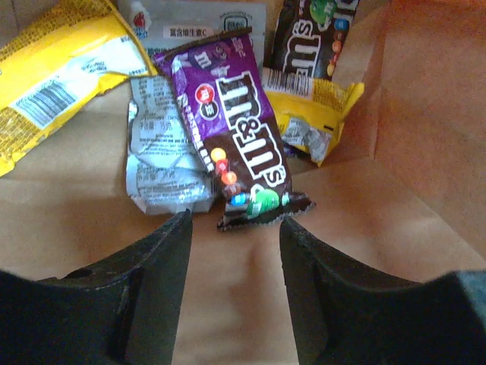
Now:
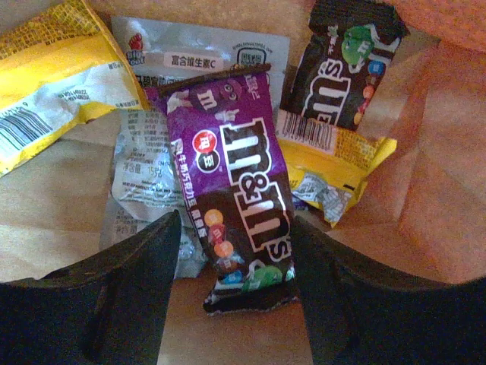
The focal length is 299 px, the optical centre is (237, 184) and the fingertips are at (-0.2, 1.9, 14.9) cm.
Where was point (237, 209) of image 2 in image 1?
[236, 147]
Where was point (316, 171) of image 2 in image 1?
[299, 115]
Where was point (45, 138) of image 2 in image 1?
[73, 106]
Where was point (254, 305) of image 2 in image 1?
[258, 220]
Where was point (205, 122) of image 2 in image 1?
[203, 78]
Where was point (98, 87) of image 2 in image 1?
[113, 58]
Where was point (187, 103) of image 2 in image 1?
[187, 64]
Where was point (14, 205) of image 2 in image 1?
[51, 167]
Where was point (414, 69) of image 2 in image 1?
[374, 24]
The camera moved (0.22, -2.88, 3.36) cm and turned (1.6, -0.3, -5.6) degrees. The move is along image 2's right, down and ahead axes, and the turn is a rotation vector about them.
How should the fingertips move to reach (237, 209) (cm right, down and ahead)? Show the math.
In image 1: (236, 147)
Lens distortion: small
Corrected for the turn = (236, 147) rotated by (-1.6, 0.3, 5.6) degrees = (241, 156)
Disparity in y = 156 − 209 = -53 px
Pixels from centre = 156 − 184 = -28 px
Depth = (focal length × move down − pixels from centre × move ahead) / disparity = (299 × (-2.88) − (-28) × 3.36) / (-53) = (-861.12 − (-94.08)) / (-53) = -767.04 / (-53) = 14.5 cm
Right of the camera = (x − centre x) × depth / focal length = (237 − 237) × 14.5 / 299 = 0.0 cm
Down from the camera = (y − centre y) × depth / focal length = (209 − 184) × 14.5 / 299 = 1.2 cm
From the fingertips = (right, down, depth) − fingertips = (0.0, 1.2, 14.5) − (-0.2, 1.9, 14.9) = (0.2, -0.7, -0.4) cm
Between the fingers? yes
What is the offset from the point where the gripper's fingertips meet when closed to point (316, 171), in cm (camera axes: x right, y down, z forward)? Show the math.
In image 1: (299, 115)
Lens distortion: small
Corrected for the turn = (299, 115) rotated by (-1.6, 0.3, 5.6) degrees = (306, 130)
Disparity in y = 130 − 171 = -41 px
Pixels from centre = 130 − 184 = -54 px
Depth = (focal length × move down − pixels from centre × move ahead) / disparity = (299 × (-2.88) − (-54) × 3.36) / (-41) = (-861.12 − (-181.44)) / (-41) = -679.68 / (-41) = 16.6 cm
Right of the camera = (x − centre x) × depth / focal length = (316 − 237) × 16.6 / 299 = 4.4 cm
Down from the camera = (y − centre y) × depth / focal length = (171 − 184) × 16.6 / 299 = -0.7 cm
From the fingertips = (right, down, depth) − fingertips = (4.4, -0.7, 16.6) − (-0.2, 1.9, 14.9) = (4.6, -2.6, 1.7) cm
Between the fingers? no
